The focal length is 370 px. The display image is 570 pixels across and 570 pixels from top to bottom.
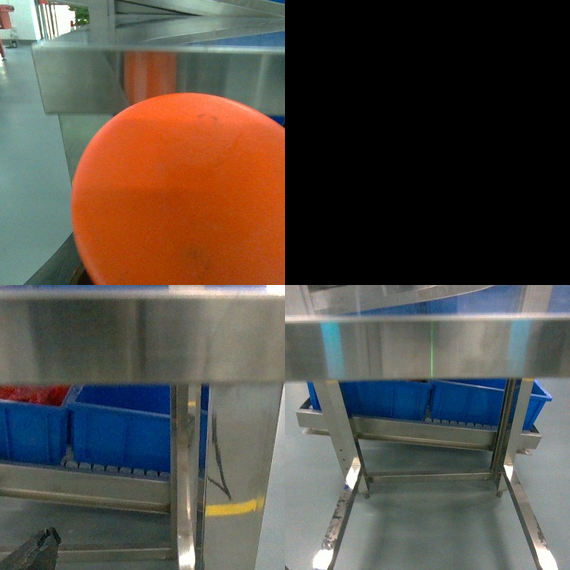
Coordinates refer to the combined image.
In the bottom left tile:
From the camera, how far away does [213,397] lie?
190 millimetres

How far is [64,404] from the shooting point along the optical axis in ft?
2.865

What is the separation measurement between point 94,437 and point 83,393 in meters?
0.157

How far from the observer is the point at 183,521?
891 millimetres

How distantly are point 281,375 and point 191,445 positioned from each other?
1.985ft

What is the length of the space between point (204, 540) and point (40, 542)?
6.89 inches

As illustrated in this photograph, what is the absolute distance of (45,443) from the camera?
886 millimetres

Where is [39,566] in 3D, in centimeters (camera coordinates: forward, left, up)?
(9.1, 2.5, -3.4)

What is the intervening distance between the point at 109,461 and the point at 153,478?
11.9cm

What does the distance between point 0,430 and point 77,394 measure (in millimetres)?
199

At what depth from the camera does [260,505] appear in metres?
0.226

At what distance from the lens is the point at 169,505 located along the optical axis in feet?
3.114

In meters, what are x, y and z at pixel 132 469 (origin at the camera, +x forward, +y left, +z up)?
(0.960, 0.026, -0.109)

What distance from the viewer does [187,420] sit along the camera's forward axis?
29.56 inches

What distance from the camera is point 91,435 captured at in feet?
2.987

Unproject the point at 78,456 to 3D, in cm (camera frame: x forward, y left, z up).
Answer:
(93.6, 15.8, -7.3)

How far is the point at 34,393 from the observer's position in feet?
3.058
